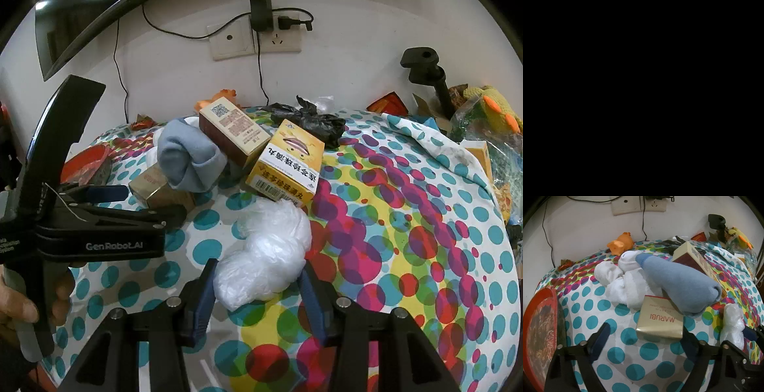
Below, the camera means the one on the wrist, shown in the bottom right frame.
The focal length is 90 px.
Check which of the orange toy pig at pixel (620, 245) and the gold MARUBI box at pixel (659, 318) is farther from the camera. The orange toy pig is deeper.
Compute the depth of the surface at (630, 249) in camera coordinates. I'd say 25.4 centimetres.
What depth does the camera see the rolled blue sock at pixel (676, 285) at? The depth is 7.3 centimetres.
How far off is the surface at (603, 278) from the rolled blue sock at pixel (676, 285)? I'd say 11.2 centimetres.
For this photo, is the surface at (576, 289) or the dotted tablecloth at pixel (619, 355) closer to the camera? The dotted tablecloth at pixel (619, 355), it seems.
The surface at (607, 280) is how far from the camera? It's about 13.4 centimetres away.
